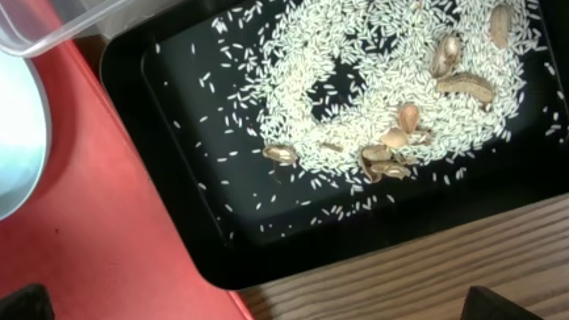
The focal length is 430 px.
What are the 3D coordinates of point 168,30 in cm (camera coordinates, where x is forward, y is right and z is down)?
(28.1, -7.8, -8.7)

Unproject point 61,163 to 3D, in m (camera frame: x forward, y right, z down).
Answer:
(0.323, -0.176, 0.003)

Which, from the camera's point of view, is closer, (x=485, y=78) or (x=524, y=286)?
(x=485, y=78)

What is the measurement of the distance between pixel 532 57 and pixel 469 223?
0.355 feet

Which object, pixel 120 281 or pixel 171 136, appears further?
pixel 120 281

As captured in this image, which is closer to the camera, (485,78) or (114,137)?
(485,78)

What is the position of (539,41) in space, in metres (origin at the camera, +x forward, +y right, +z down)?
(0.263, 0.153, -0.071)

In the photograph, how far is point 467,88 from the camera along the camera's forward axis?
274mm

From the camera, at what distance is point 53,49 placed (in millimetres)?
296

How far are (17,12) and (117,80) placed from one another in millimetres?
75

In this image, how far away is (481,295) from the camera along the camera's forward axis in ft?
0.300

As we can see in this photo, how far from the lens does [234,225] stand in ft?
1.066

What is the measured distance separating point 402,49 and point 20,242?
1.117 feet

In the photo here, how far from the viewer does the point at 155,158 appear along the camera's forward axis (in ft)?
0.951

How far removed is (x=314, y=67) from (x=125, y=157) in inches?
6.15

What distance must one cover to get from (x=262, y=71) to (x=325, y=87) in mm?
43

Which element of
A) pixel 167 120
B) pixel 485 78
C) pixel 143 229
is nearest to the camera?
pixel 485 78

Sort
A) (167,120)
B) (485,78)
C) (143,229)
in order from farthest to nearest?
(143,229)
(167,120)
(485,78)

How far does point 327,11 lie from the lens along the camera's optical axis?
0.270m

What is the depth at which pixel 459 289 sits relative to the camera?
322mm

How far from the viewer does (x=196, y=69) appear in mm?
290

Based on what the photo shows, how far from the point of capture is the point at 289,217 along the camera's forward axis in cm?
31.7

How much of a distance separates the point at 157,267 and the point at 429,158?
22.5 cm
